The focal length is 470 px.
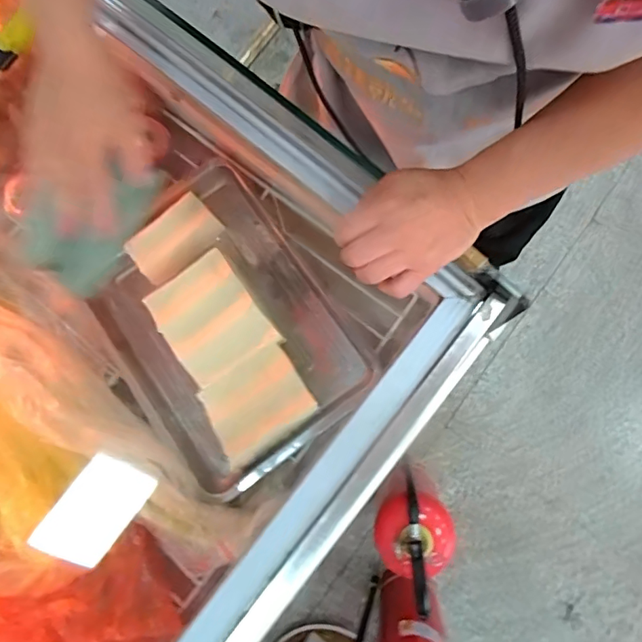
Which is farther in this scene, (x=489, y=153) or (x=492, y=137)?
(x=492, y=137)

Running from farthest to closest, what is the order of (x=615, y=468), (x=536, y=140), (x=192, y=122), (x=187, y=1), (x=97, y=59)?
(x=187, y=1) > (x=615, y=468) > (x=192, y=122) > (x=97, y=59) > (x=536, y=140)

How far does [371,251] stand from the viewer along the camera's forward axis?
341mm

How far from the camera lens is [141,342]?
0.681m

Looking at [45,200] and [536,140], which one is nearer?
[536,140]

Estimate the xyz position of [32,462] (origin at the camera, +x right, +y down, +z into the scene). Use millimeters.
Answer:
(-328, 159, 560)

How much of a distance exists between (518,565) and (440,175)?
101.1 cm

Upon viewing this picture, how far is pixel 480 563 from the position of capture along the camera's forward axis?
3.461ft

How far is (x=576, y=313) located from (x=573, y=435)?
286 millimetres

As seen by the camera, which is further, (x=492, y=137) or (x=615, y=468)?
(x=615, y=468)

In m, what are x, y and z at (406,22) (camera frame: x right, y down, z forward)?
(0.046, -0.160, 0.241)

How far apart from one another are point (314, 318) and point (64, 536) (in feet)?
2.216

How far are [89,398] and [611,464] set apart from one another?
1.066 m

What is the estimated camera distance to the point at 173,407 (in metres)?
0.658

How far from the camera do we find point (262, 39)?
4.197ft

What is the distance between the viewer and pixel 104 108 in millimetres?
373

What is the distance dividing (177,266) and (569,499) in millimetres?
975

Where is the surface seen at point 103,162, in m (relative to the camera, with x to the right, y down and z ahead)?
(-0.178, -0.131, 0.389)

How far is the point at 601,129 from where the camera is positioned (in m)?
0.275

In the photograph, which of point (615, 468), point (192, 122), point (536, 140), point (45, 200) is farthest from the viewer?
point (615, 468)

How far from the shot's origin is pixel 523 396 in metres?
1.095

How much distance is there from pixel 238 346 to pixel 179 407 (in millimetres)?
135

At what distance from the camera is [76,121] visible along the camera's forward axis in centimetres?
37.7
